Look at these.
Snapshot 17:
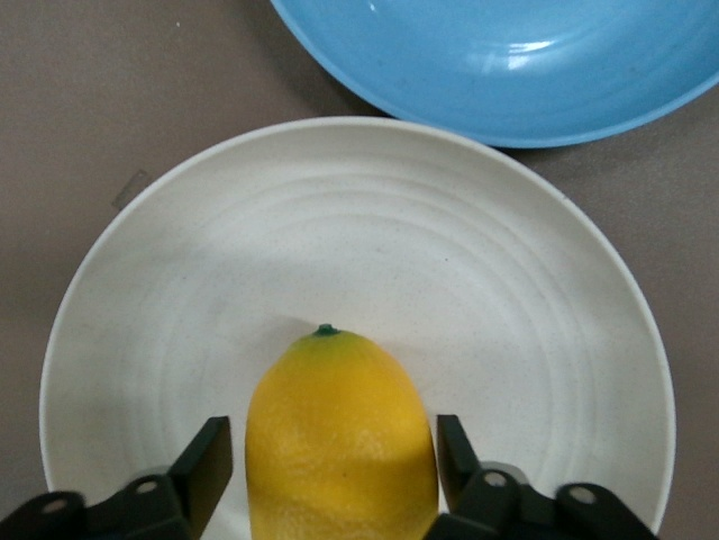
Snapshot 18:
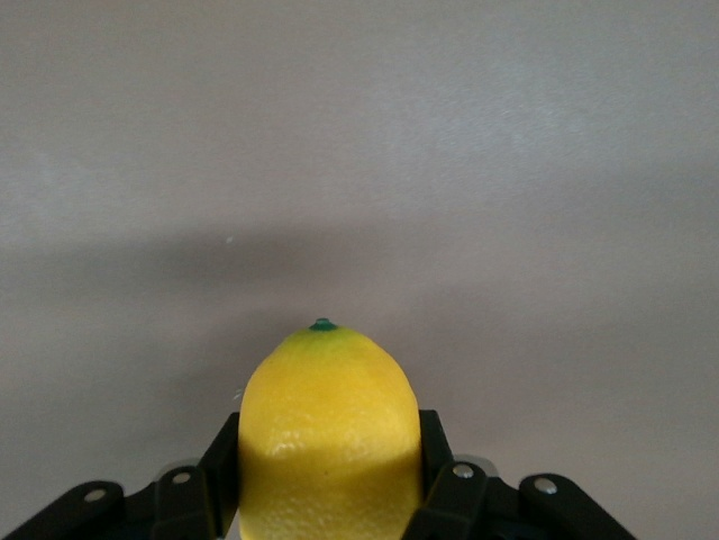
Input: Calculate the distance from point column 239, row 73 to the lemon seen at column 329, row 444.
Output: Around 17.1 centimeters.
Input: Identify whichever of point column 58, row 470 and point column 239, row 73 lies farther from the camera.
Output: The more distant is point column 58, row 470.
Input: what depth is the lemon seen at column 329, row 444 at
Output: Maybe 11.1 centimeters.
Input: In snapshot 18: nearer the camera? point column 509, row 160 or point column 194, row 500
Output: It's point column 194, row 500.
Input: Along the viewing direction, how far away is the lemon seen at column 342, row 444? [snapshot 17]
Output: It's about 11.9 centimeters away.
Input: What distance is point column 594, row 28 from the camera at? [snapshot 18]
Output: It's roughly 20.0 centimeters from the lens.
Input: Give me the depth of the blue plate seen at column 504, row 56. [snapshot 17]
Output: Depth: 16.3 centimeters.
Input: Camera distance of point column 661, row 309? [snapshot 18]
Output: It's roughly 22.4 centimeters from the lens.
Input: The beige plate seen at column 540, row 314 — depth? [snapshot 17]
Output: That's 16.4 centimeters.
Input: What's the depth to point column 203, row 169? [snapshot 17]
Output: The camera is 14.6 centimeters from point column 203, row 169.
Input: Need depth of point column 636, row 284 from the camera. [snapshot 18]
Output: Its depth is about 22.1 centimeters.
